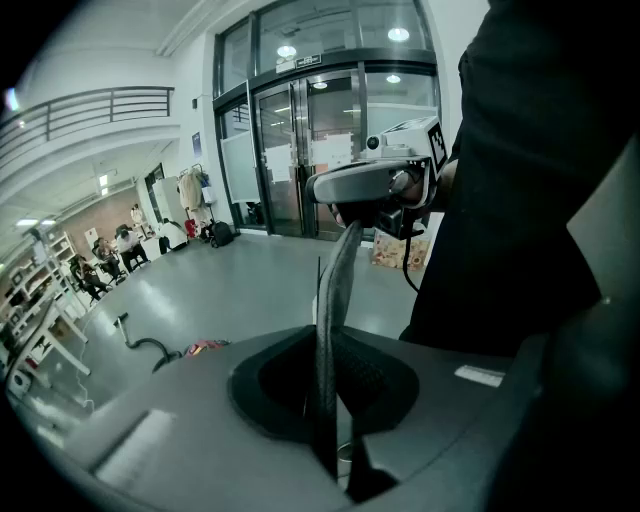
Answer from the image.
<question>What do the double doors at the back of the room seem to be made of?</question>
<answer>They seem to be made of glass panels set in dark metal frames.</answer>
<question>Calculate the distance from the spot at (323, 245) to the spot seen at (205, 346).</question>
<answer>6.2 ft</answer>
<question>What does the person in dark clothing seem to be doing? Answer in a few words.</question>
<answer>Holding a gripper-like device</answer>
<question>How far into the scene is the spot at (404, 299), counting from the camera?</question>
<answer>4.3 ft</answer>
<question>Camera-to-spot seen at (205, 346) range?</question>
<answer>1.8 ft</answer>
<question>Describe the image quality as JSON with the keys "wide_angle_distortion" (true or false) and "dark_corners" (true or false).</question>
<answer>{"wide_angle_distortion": true, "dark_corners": true}</answer>
